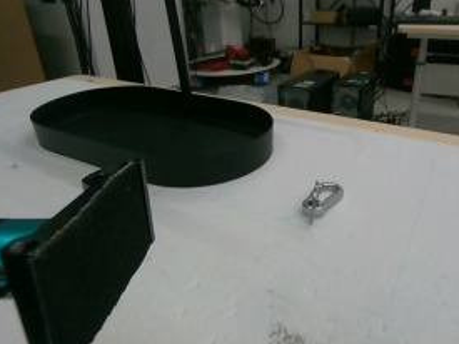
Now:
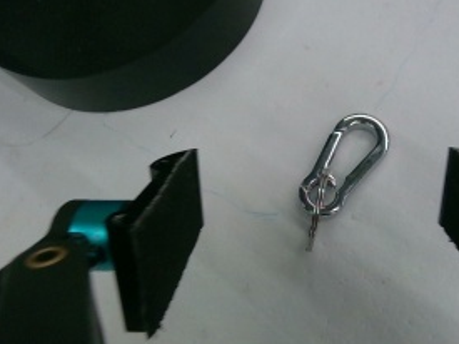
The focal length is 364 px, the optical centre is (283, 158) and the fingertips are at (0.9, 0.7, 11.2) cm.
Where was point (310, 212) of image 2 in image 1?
[309, 212]
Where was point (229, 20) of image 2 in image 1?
[255, 153]
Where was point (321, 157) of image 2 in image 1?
[311, 194]
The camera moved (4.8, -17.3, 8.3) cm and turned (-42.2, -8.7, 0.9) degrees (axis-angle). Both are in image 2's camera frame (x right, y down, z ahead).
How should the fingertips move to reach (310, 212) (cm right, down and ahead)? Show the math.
In image 1: (309, 212)
Lens distortion: small
With the camera's turn undone = (309, 212) rotated by (42.2, 8.7, -0.9) degrees = (378, -90)
Shift in y = -90 - 212 = -302 px
Pixels from centre = -90 - 158 = -248 px
Depth = (focal length × move down - pixels from centre × move ahead) / shift = (364 × (-17.3) - (-248) × 8.3) / (-302) = (-6297.2 - (-2058.4)) / (-302) = -4238.8 / (-302) = 14.0 cm
Right of the camera = (x - centre x) × depth / focal length = (310 - 283) × 14.0 / 364 = 1.0 cm
Down from the camera = (y - centre y) × depth / focal length = (212 - 158) × 14.0 / 364 = 2.1 cm
From the fingertips = (right, down, depth) - fingertips = (1.0, 2.1, 14.0) - (0.9, 0.7, 11.2) = (0.1, 1.4, 2.8) cm
Would closing now pinch that exact spot? no
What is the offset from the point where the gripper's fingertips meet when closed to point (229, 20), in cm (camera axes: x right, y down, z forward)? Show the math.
In image 1: (255, 153)
Lens distortion: small
With the camera's turn undone = (255, 153) rotated by (42.2, 8.7, -0.9) degrees = (311, -182)
Shift in y = -182 - 20 = -202 px
Pixels from centre = -182 - 158 = -340 px
Depth = (focal length × move down - pixels from centre × move ahead) / shift = (364 × (-17.3) - (-340) × 8.3) / (-202) = (-6297.2 - (-2822)) / (-202) = -3475.2 / (-202) = 17.2 cm
Right of the camera = (x - centre x) × depth / focal length = (229 - 283) × 17.2 / 364 = -2.6 cm
Down from the camera = (y - centre y) × depth / focal length = (20 - 158) × 17.2 / 364 = -6.5 cm
From the fingertips = (right, down, depth) - fingertips = (-2.6, -6.5, 17.2) - (0.9, 0.7, 11.2) = (-3.5, -7.2, 6.0) cm
Would closing now pinch that exact spot? no
